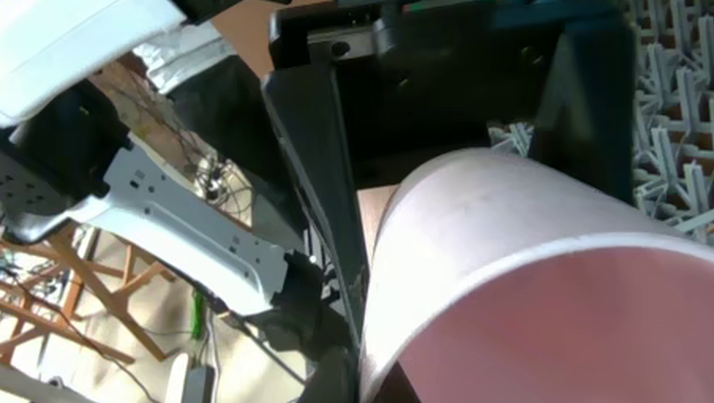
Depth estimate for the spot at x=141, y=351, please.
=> 211.1 centimetres.
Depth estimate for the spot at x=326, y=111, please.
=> 13.7 centimetres.
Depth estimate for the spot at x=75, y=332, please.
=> 207.6 centimetres.
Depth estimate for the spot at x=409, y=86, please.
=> 15.6 centimetres.
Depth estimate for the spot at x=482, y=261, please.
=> 7.6 centimetres.
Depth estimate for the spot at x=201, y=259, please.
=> 45.1 centimetres.
